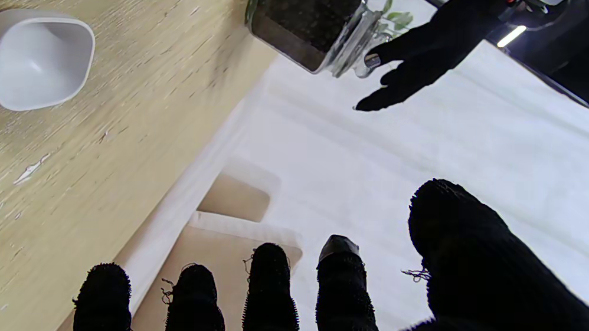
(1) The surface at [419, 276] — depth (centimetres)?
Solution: approx. 65.0 centimeters
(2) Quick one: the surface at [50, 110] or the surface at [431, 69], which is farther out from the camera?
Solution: the surface at [431, 69]
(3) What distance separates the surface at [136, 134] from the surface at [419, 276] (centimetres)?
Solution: approx. 57.9 centimeters
